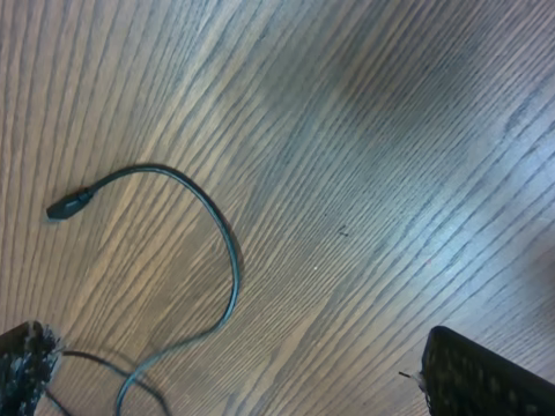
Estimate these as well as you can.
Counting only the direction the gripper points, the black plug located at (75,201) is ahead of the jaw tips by 18.0 centimetres.
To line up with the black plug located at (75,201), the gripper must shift left.
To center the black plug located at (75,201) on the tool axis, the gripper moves 12.5 centimetres to the left and 4.0 centimetres down.
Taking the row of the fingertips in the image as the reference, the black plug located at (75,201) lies above it.
